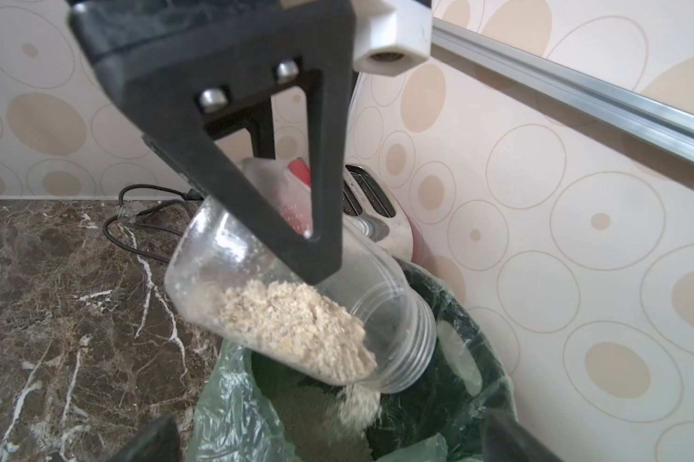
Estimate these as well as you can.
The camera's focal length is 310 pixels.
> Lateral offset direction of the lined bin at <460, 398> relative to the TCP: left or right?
My answer: right.
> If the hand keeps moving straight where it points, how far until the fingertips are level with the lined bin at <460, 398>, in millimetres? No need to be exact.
120 mm forward.
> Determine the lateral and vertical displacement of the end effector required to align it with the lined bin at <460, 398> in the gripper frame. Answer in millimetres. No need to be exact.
It's 107 mm right and 131 mm down.
